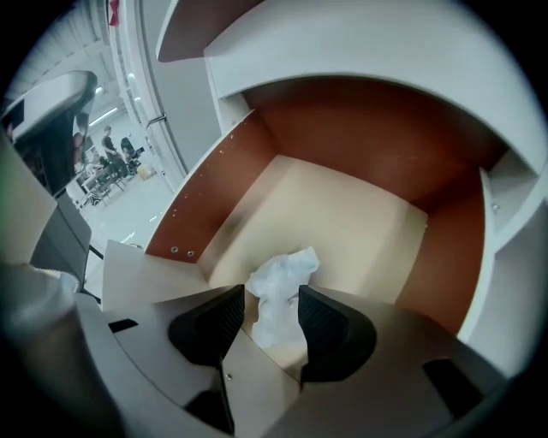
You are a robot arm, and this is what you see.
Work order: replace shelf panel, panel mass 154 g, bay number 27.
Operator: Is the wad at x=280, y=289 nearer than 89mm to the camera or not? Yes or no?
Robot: no
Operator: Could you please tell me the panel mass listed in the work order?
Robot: 154 g
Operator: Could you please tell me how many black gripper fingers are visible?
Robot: There are two black gripper fingers.
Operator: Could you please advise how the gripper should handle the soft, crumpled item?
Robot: Pinch it gently, then lift slowly.
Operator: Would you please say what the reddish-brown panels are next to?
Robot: The reddish-brown panels are next to the beige surface they surround.
